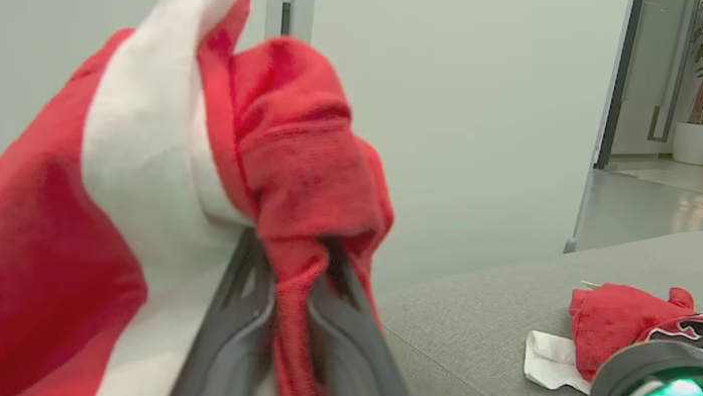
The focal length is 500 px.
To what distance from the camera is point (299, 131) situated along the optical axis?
77 millimetres

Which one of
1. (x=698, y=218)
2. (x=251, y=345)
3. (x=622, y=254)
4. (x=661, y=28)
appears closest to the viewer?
(x=251, y=345)

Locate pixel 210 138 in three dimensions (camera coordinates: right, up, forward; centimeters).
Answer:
(-2.3, 1.0, 7.9)

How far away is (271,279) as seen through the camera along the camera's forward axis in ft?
0.259

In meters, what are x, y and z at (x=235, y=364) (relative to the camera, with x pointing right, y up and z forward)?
(-0.016, -0.023, 0.066)

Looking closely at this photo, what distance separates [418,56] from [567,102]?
0.533 m

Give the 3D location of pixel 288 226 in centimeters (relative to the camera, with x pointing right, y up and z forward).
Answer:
(-1.0, -0.4, 7.7)

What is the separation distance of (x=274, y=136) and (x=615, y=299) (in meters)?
0.530

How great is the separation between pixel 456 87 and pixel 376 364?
1049 millimetres

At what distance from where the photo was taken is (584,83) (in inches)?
53.03

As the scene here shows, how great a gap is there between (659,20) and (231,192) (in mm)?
5332

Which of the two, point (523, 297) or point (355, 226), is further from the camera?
point (523, 297)

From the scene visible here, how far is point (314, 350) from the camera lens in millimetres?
75

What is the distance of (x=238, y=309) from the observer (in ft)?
0.240

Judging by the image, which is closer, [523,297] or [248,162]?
[248,162]

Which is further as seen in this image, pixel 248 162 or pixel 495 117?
pixel 495 117

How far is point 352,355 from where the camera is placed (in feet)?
0.226

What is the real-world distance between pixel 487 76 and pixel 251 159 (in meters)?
1.111

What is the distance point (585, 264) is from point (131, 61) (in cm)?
87.3

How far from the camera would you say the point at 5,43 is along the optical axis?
1.821 ft

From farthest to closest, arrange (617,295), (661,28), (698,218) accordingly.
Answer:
(661,28) > (698,218) > (617,295)

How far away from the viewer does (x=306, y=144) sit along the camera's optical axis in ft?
0.253

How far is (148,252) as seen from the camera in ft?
0.271
